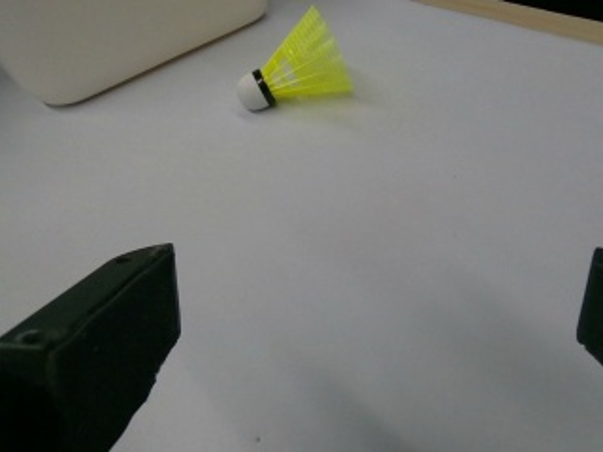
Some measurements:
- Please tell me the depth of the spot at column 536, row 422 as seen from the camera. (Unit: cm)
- 14cm
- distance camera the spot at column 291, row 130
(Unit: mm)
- 294mm
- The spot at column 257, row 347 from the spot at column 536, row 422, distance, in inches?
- 5in
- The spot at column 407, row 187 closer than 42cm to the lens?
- Yes
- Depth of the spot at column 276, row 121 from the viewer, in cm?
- 30cm
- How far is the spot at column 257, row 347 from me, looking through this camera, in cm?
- 19cm
